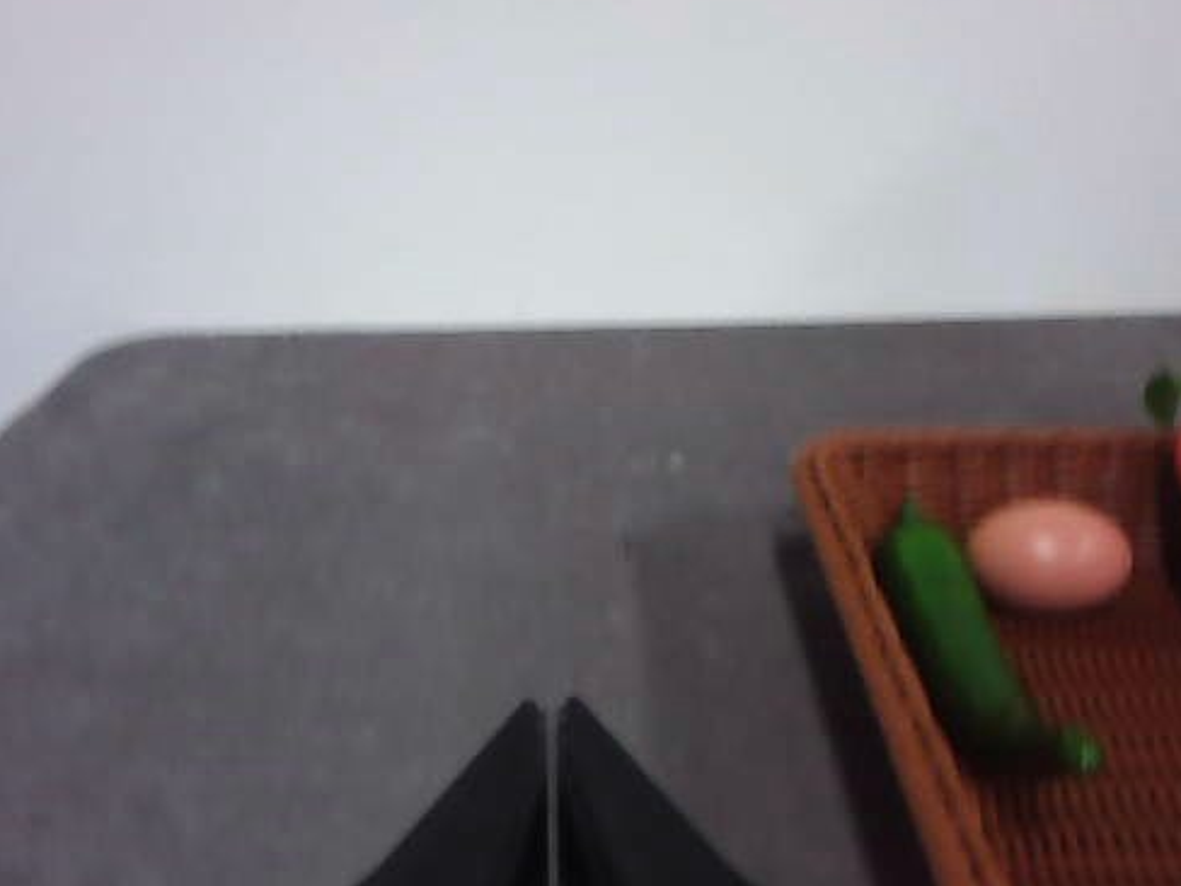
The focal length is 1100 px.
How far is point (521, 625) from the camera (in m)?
0.45
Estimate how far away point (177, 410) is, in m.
0.65
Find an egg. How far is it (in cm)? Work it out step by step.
Pixel: (1044, 550)
Edges: (1050, 499), (1050, 608)
Span in the image = 608 - 499 = 109 px
Actual span ≈ 4.1 cm
Distance from the camera = focal length · actual span / span in the image = 1100 · 4.1 / 109 = 41.4 cm
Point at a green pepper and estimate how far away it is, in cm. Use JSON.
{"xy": [988, 717], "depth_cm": 34.4}
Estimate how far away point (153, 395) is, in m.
0.67
